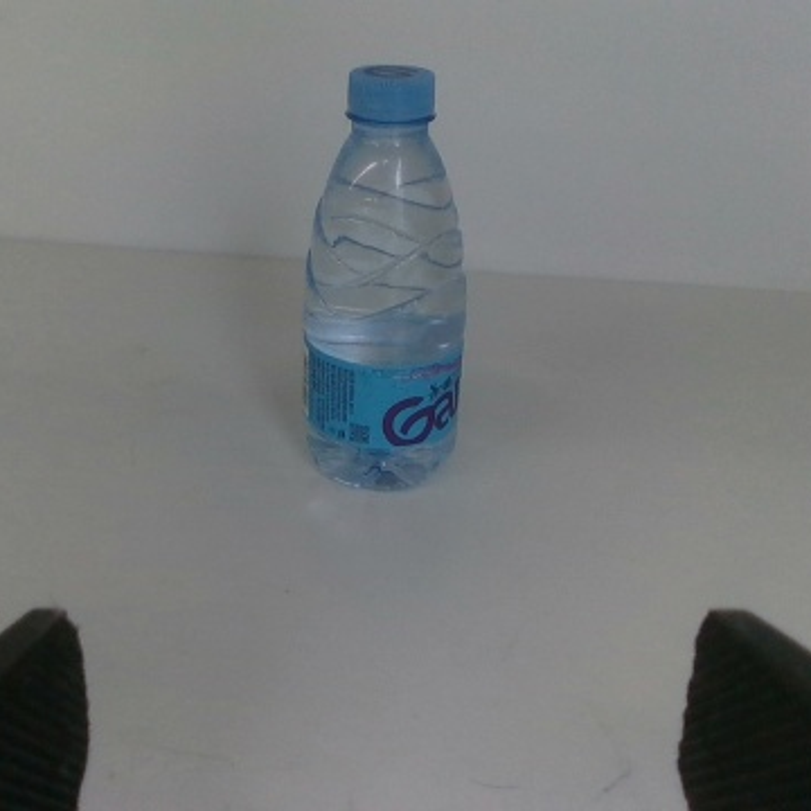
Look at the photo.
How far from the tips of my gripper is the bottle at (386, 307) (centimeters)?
27.2 centimeters
